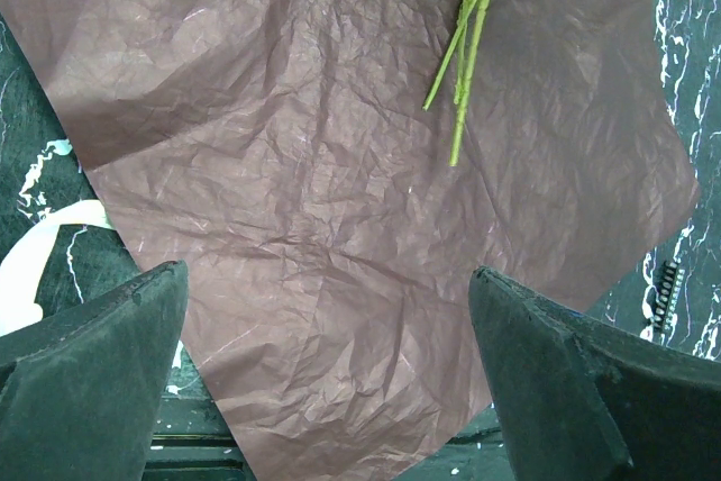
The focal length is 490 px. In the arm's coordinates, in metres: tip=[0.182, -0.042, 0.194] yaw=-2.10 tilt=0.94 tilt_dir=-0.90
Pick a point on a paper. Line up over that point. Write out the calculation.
Paper: at (235, 59)
Spot straight below the gripper: (206, 237)
Offset right in the picture ~ 0.018 m
Offset up in the picture ~ 0.115 m
Picture right, in the arm's axes = (cos(yaw), sin(yaw)) = (cos(-2.10), sin(-2.10)) = (-0.505, -0.863)
Picture up, in the arm's axes = (-sin(yaw), cos(yaw)) = (0.863, -0.505)
Move = offset right * picture right + offset up * picture up = 0.018 * (-0.505, -0.863) + 0.115 * (0.863, -0.505) = (0.090, -0.074) m
Target = tip + move = (0.182, -0.042) + (0.090, -0.074) = (0.272, -0.116) m
Distance to move = sqrt(0.090**2 + (-0.074)**2) = 0.117 m
Already lined up (within 0.02 m)? 0.117 >= 0.02, so no
